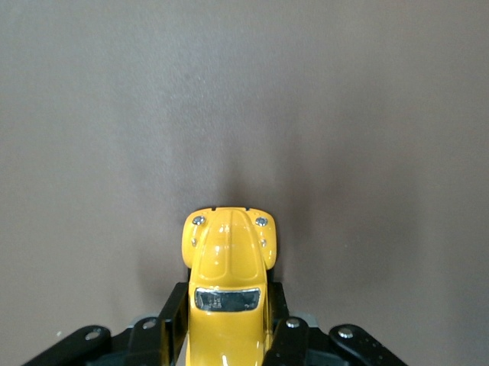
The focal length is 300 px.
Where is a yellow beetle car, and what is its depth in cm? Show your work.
Pixel: (228, 242)
Endpoints: (189, 286), (267, 286)
Span in pixels = 267 − 189 = 78 px
Actual span ≈ 3.6 cm
Distance = focal length × actual span / span in pixels = 300 × 3.6 / 78 = 13.8 cm
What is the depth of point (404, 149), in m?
0.153
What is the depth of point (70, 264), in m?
0.160
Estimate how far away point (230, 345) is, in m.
0.128
